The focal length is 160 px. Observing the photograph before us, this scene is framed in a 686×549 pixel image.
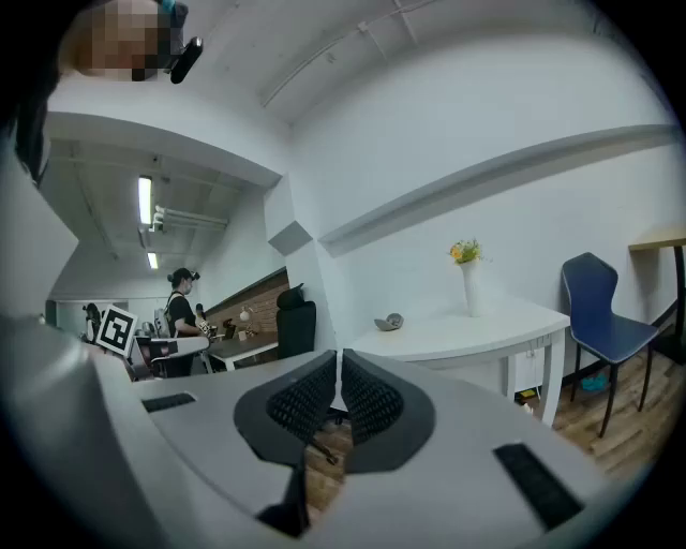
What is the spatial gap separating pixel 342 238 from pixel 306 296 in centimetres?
57.8

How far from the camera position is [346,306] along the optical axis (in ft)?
4.33

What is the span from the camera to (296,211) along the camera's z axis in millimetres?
1221

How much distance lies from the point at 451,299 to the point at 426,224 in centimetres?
51.5

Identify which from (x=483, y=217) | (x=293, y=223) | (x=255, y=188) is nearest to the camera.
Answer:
(x=483, y=217)

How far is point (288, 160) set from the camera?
57.12 inches

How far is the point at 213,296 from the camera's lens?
3.19 metres

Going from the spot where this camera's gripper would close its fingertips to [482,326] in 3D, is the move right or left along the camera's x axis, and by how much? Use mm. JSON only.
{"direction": "right", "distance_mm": 508}

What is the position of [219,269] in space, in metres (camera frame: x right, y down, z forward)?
(-2.607, -0.037, 2.943)

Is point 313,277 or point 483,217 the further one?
point 313,277

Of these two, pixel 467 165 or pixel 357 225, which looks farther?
pixel 357 225

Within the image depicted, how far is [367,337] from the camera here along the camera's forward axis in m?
0.80

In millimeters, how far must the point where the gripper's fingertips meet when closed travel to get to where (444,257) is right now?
1055

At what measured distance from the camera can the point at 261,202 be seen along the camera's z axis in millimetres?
2011

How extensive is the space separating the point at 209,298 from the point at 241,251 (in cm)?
241.4

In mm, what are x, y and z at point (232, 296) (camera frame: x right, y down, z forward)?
(-1927, 438, 2492)

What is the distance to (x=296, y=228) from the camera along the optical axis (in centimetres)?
124.3

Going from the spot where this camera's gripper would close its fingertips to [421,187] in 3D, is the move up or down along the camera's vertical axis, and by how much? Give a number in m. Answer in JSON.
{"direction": "up", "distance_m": 0.564}

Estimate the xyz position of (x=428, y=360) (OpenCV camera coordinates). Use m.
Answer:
(0.269, 0.280, 0.435)

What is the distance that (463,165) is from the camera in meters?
0.70

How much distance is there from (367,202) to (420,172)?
1.298ft

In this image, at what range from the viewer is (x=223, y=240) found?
284.7 centimetres

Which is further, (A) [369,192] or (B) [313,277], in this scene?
(B) [313,277]

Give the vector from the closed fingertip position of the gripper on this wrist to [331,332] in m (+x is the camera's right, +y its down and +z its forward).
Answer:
(-0.072, 0.403, 1.045)

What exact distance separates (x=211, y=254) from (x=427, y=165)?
457.7cm

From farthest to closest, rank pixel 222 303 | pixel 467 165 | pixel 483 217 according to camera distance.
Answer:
1. pixel 222 303
2. pixel 483 217
3. pixel 467 165

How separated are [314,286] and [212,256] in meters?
3.60
